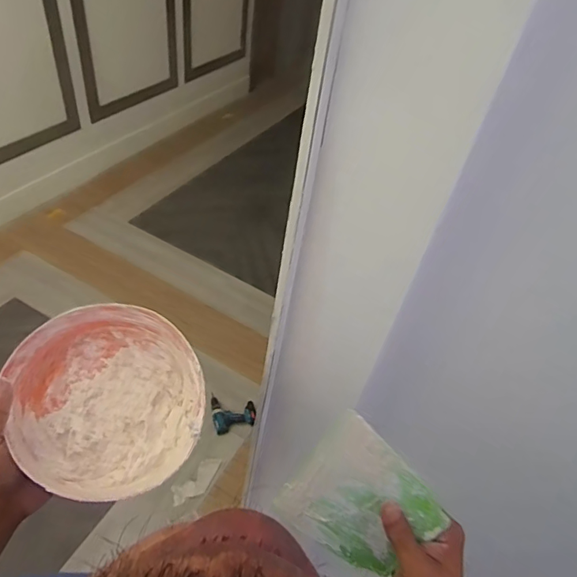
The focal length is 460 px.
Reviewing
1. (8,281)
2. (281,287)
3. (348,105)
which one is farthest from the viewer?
(8,281)

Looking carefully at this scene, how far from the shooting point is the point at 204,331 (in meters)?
2.904

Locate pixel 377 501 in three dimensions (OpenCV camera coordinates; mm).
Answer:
(83, 198, 428)

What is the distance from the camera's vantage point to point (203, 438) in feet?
6.959

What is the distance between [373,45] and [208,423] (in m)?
2.043

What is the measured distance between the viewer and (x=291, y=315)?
53.1 cm

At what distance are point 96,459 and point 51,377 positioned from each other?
0.113 m

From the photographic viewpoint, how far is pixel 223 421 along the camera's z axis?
2136 mm

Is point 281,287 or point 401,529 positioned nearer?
point 401,529

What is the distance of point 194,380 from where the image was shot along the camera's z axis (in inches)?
21.45

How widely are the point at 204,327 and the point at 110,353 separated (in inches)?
93.43

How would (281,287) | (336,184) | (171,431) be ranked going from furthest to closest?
(171,431), (281,287), (336,184)

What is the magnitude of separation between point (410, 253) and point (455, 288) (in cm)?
47.6

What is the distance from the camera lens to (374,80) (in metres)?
0.344

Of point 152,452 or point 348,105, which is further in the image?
point 152,452

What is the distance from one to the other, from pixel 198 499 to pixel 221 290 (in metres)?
1.295

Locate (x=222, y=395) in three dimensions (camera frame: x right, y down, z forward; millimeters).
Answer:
(-320, 517, 2205)

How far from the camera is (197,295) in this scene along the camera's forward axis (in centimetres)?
291.3

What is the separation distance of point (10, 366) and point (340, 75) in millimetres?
447

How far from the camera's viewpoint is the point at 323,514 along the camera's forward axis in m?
0.468

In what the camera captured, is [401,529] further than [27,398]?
No

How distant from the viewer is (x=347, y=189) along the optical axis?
1.342 ft

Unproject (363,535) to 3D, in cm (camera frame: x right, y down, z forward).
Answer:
(7.4, 24.3, 45.2)
